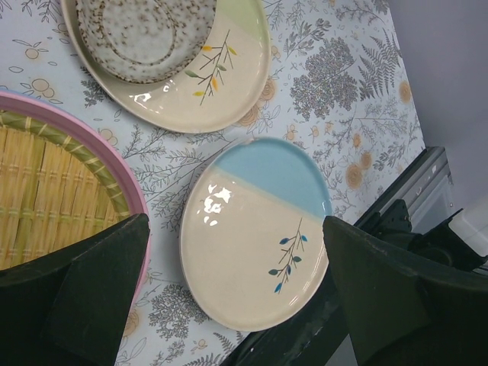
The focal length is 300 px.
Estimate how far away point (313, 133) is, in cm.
40.7
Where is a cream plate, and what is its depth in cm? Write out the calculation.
Location: (255, 261)
Edge pixels: (248, 331), (262, 138)
Span in pixels = √((262 - 248)² + (331 - 138)²) = 194 px
Physical span ≈ 20.2 cm
Depth = focal length · physical span / span in pixels = 300 · 20.2 / 194 = 31.2 cm
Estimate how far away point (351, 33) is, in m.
0.453
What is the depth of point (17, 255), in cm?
19.7
